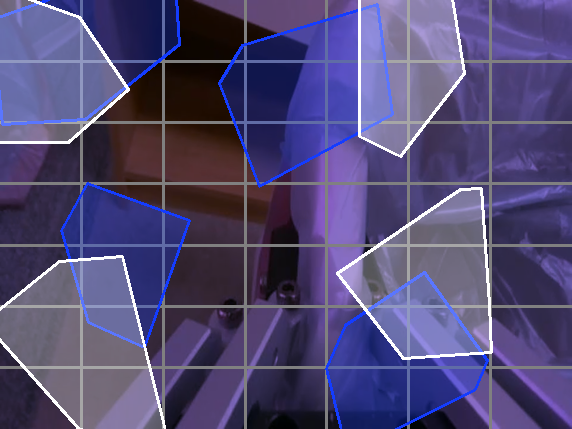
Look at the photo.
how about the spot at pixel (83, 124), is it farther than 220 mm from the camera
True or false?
True
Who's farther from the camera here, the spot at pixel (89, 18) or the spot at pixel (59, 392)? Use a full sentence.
Of the pair the spot at pixel (89, 18) and the spot at pixel (59, 392), the one farther out is the spot at pixel (89, 18).
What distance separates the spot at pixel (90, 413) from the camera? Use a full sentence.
The camera is separated from the spot at pixel (90, 413) by 339 mm.
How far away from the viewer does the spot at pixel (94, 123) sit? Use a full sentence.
Looking through the camera, the spot at pixel (94, 123) is about 505 mm away.
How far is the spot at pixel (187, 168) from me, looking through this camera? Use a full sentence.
The spot at pixel (187, 168) is at a depth of 447 mm.
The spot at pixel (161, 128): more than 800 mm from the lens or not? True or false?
False
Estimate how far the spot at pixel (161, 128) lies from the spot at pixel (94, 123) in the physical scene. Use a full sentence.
The straight-line distance between the spot at pixel (94, 123) and the spot at pixel (161, 128) is 144 mm.
